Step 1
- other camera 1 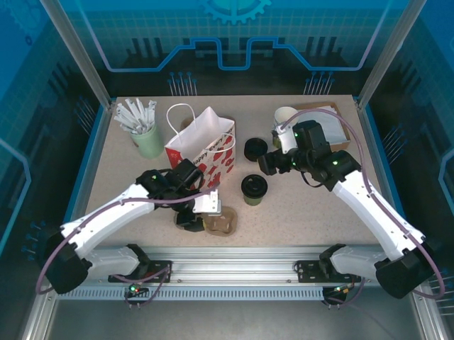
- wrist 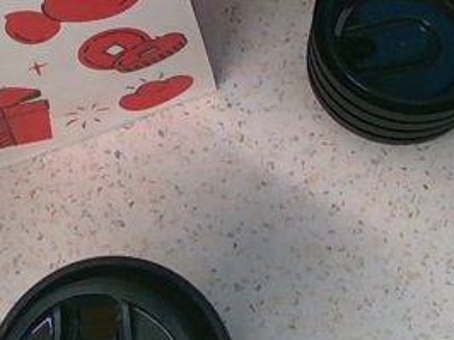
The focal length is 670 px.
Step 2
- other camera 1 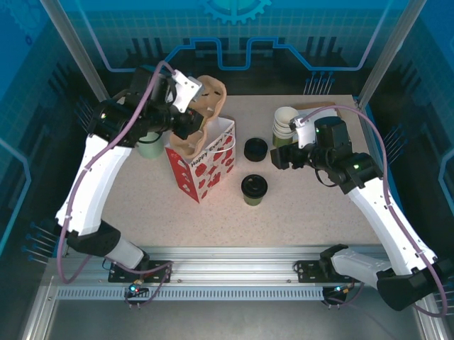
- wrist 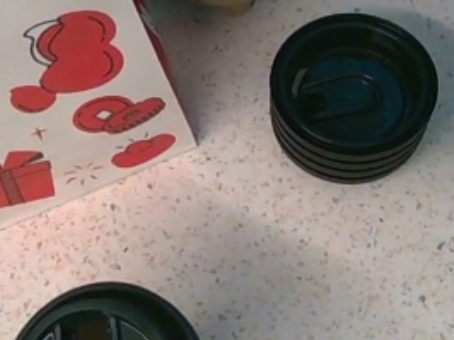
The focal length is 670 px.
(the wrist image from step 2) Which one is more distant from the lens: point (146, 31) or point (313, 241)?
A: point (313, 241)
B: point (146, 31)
A
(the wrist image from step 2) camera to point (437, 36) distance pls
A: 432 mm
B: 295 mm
A
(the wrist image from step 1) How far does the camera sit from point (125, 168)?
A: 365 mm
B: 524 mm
A
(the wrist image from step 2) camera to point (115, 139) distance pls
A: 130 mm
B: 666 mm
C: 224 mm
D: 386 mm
D
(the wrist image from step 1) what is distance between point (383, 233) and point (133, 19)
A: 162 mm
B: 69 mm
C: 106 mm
A
